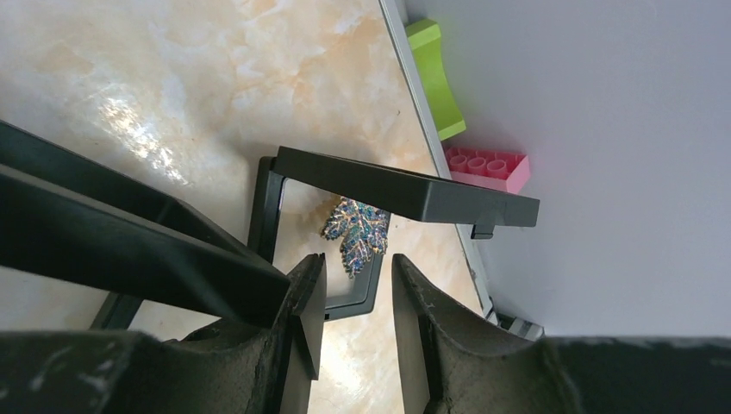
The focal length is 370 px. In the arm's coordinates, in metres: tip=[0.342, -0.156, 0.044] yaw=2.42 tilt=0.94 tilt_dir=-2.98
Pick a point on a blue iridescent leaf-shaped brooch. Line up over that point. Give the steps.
Blue iridescent leaf-shaped brooch: pixel (356, 231)
Going straight down, the gripper lands at: (334, 252)
Gap right in the picture ≈ 0.012 m
Gap up in the picture ≈ 0.008 m
Picture right, in the arm's axes = (cos(yaw), sin(yaw)) = (cos(2.42), sin(2.42)) = (-0.751, 0.661)
Picture up, in the arm's axes = (-sin(yaw), cos(yaw)) = (-0.661, -0.751)
Move = gap right × picture right + gap up × picture up = 0.012 × (-0.751, 0.661) + 0.008 × (-0.661, -0.751) = (-0.014, 0.002) m
Goal = tip + move = (0.342, -0.156) + (-0.014, 0.002) = (0.328, -0.154) m
Length of the move = √((-0.014)² + 0.002²) = 0.014 m
Lined up to begin with (within 0.02 m)? 0.014 < 0.02, so yes
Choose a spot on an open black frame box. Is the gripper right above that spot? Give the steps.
Open black frame box: pixel (405, 185)
Going straight down, the gripper lands at: (334, 252)
Gap right in the picture ≈ -0.027 m (measured parallel to the ground, though from here the point appears right of the landing spot)
Gap up in the picture ≈ 0.037 m
Picture right, in the arm's axes = (cos(yaw), sin(yaw)) = (cos(2.42), sin(2.42)) = (-0.751, 0.661)
Picture up, in the arm's axes = (-sin(yaw), cos(yaw)) = (-0.661, -0.751)
Move = gap right × picture right + gap up × picture up = -0.027 × (-0.751, 0.661) + 0.037 × (-0.661, -0.751) = (-0.004, -0.046) m
Goal = tip + move = (0.342, -0.156) + (-0.004, -0.046) = (0.338, -0.202) m
Length of the move = √((-0.004)² + (-0.046)²) = 0.046 m
Lined up (within 0.02 m)? 0.046 ≥ 0.02, so no
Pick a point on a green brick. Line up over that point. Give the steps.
Green brick: pixel (435, 78)
Going straight down, the gripper lands at: (334, 252)
Gap right in the picture ≈ 0.122 m
Gap up in the picture ≈ 0.089 m
Picture right, in the arm's axes = (cos(yaw), sin(yaw)) = (cos(2.42), sin(2.42)) = (-0.751, 0.661)
Picture up, in the arm's axes = (-sin(yaw), cos(yaw)) = (-0.661, -0.751)
Move = gap right × picture right + gap up × picture up = 0.122 × (-0.751, 0.661) + 0.089 × (-0.661, -0.751) = (-0.150, 0.014) m
Goal = tip + move = (0.342, -0.156) + (-0.150, 0.014) = (0.192, -0.142) m
Length of the move = √((-0.150)² + 0.014²) = 0.151 m
Lined up to begin with (within 0.02 m)? 0.151 ≥ 0.02, so no
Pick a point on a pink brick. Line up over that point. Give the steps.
Pink brick: pixel (487, 164)
Going straight down, the gripper lands at: (334, 252)
Gap right in the picture ≈ 0.164 m
Gap up in the picture ≈ 0.028 m
Picture right, in the arm's axes = (cos(yaw), sin(yaw)) = (cos(2.42), sin(2.42)) = (-0.751, 0.661)
Picture up, in the arm's axes = (-sin(yaw), cos(yaw)) = (-0.661, -0.751)
Move = gap right × picture right + gap up × picture up = 0.164 × (-0.751, 0.661) + 0.028 × (-0.661, -0.751) = (-0.142, 0.087) m
Goal = tip + move = (0.342, -0.156) + (-0.142, 0.087) = (0.200, -0.069) m
Length of the move = √((-0.142)² + 0.087²) = 0.167 m
Lined up to begin with (within 0.02 m)? 0.167 ≥ 0.02, so no
